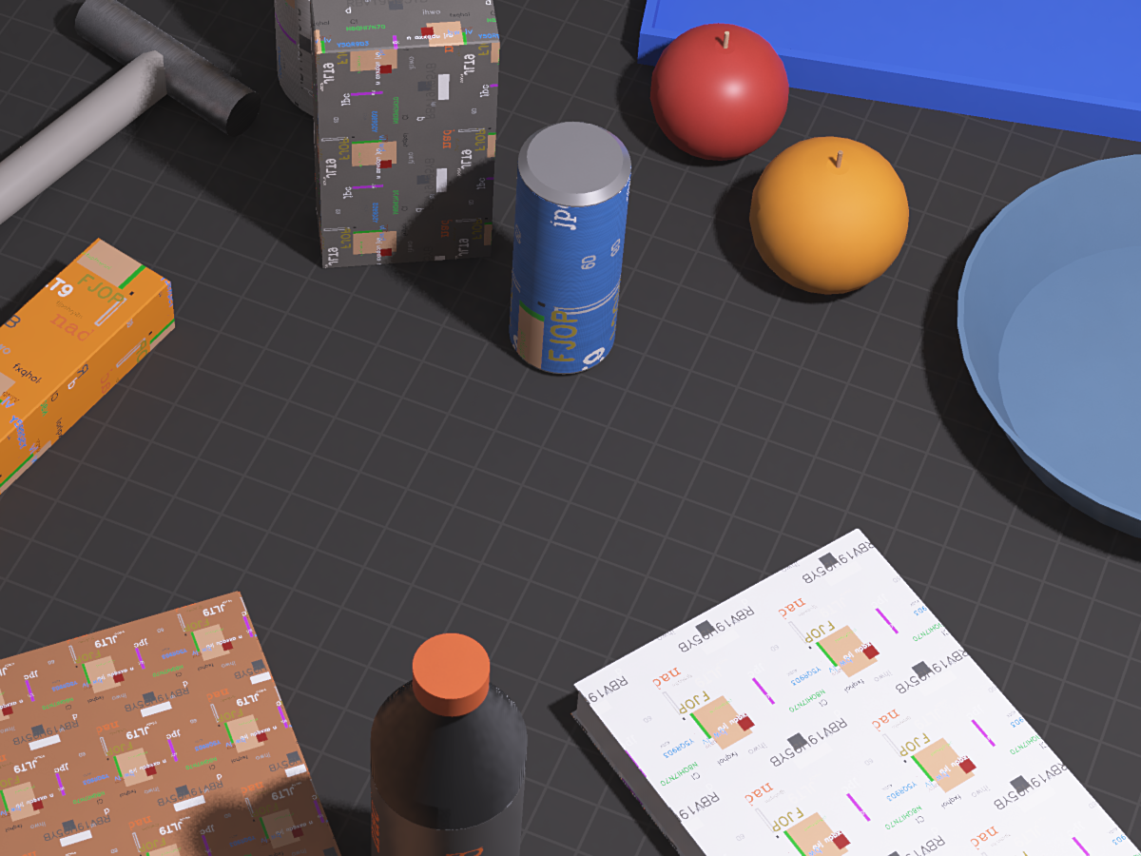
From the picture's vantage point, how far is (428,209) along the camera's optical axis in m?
1.460

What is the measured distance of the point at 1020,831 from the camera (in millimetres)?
1279

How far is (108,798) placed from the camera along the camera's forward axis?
126.7 centimetres

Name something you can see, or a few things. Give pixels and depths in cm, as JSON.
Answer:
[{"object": "box", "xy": [404, 128], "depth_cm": 141.0}, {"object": "can", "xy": [568, 245], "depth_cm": 136.9}]

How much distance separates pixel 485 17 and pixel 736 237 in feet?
0.677

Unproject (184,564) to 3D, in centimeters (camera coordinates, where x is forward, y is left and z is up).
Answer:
(137.3, 18.1, -6.4)

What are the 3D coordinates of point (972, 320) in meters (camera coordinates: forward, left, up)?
(1.440, -0.198, 0.053)

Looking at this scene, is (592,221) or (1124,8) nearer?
(592,221)

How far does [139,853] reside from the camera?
4.106 feet

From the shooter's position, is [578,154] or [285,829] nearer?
[285,829]

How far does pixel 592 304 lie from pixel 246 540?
201 millimetres

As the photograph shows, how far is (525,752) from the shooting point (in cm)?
117.5

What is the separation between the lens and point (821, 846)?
1.270 metres

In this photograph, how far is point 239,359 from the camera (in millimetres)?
1448

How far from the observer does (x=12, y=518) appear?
54.49 inches

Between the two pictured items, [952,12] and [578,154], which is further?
[952,12]

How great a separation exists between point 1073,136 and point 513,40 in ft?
1.005

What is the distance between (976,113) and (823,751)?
42.8cm
